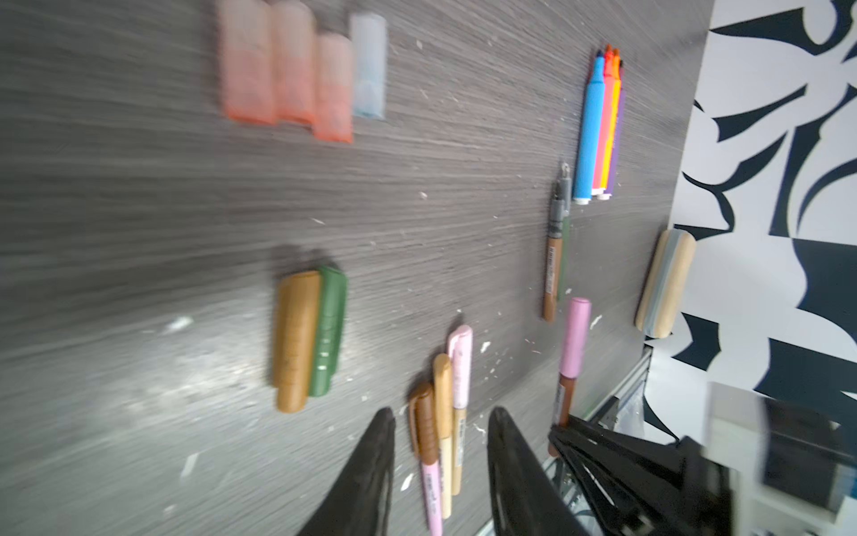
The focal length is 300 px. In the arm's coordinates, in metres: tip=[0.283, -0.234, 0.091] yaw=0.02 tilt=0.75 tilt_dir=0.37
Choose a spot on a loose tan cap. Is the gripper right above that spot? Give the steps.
Loose tan cap: at (297, 338)
Spot straight below the gripper: (340, 343)
Error right in the picture ≈ -0.021 m
Error up in the picture ≈ 0.011 m
Picture right, in the arm's axes = (cos(yaw), sin(yaw)) = (cos(0.02), sin(0.02)) = (1.000, 0.020)
Picture up, in the arm's axes = (-sin(yaw), cos(yaw)) = (-0.020, 1.000)
Move = error right * picture right + error up * picture up = -0.021 * (1.000, 0.020) + 0.011 * (-0.020, 1.000) = (-0.021, 0.011) m
Goal = tip + move = (0.283, -0.234) + (-0.021, 0.011) = (0.262, -0.223) m
Length of the move = sqrt((-0.021)^2 + 0.011^2) = 0.024 m
Lined up (within 0.02 m)? 0.024 >= 0.02, so no
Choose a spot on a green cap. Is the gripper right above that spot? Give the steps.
Green cap: at (330, 329)
Spot straight below the gripper: (340, 343)
Error right in the picture ≈ -0.005 m
Error up in the picture ≈ 0.009 m
Picture right, in the arm's axes = (cos(yaw), sin(yaw)) = (cos(0.02), sin(0.02)) = (1.000, 0.020)
Picture up, in the arm's axes = (-sin(yaw), cos(yaw)) = (-0.020, 1.000)
Move = error right * picture right + error up * picture up = -0.005 * (1.000, 0.020) + 0.009 * (-0.020, 1.000) = (-0.005, 0.009) m
Goal = tip + move = (0.283, -0.234) + (-0.005, 0.009) = (0.278, -0.225) m
Length of the move = sqrt((-0.005)^2 + 0.009^2) = 0.010 m
Lined up (within 0.02 m)? 0.010 < 0.02, so yes
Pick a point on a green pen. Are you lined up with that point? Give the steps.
Green pen: at (563, 267)
Spot straight below the gripper: (340, 343)
Error right in the picture ≈ 0.217 m
Error up in the picture ≈ -0.003 m
Picture right, in the arm's axes = (cos(yaw), sin(yaw)) = (cos(0.02), sin(0.02)) = (1.000, 0.020)
Picture up, in the arm's axes = (-sin(yaw), cos(yaw)) = (-0.020, 1.000)
Move = error right * picture right + error up * picture up = 0.217 * (1.000, 0.020) + (-0.003) * (-0.020, 1.000) = (0.217, 0.001) m
Goal = tip + move = (0.283, -0.234) + (0.217, 0.001) = (0.500, -0.233) m
Length of the move = sqrt(0.217^2 + 0.001^2) = 0.217 m
Lined up (within 0.02 m)? 0.217 >= 0.02, so no
